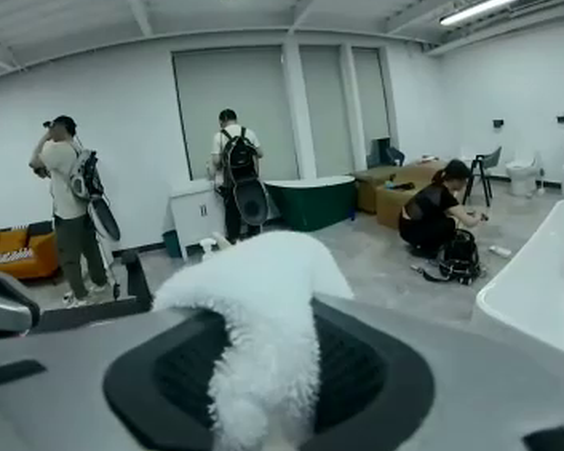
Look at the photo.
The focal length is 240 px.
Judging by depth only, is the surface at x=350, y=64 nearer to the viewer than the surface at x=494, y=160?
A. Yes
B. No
B
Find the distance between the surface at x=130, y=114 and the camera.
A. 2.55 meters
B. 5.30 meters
A
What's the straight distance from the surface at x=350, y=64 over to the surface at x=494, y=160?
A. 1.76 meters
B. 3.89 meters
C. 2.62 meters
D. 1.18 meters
C
